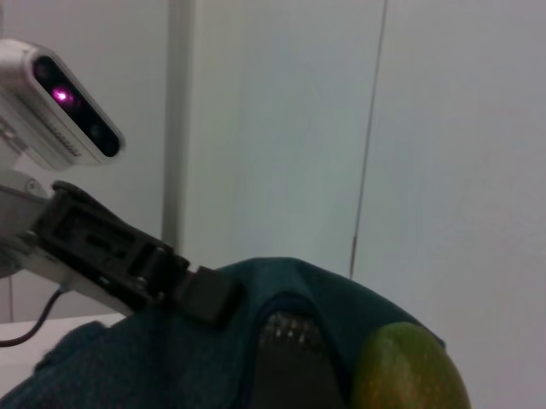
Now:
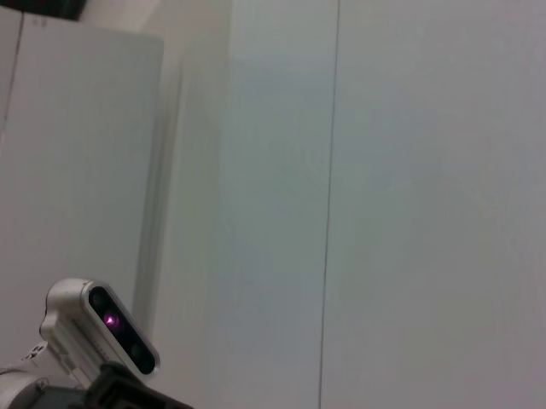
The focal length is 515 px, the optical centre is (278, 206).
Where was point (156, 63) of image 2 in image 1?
out of view
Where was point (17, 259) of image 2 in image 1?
[29, 31]
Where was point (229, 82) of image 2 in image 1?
out of view
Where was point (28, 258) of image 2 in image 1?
[41, 30]
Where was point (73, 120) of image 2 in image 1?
out of view
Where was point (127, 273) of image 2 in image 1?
[152, 49]
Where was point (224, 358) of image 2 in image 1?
[256, 143]
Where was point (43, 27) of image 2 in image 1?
out of view
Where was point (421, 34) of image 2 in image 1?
out of view
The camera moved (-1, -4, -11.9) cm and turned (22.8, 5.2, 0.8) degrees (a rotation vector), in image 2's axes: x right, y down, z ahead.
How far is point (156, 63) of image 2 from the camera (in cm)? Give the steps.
Same point in image 1: out of view, so can't triangulate
Depth by eye ≈ 121.9 cm
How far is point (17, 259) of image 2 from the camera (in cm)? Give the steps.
Same point in image 1: (29, 31)
Lens distortion: small
Without the rotation = (29, 31) rotated by (-22.8, -5.2, -0.8) degrees = (-18, 243)
Disparity in x = -18 − 17 = -35 px
Pixels from centre = -18 − 278 = -296 px
Depth = (focal length × move right − pixels from centre × move ahead) / disparity = (515 × (-1) − (-296) × (-11.9)) / (-35) = (-515 − 3522.4) / (-35) = -4037.4 / (-35) = 115.4 cm
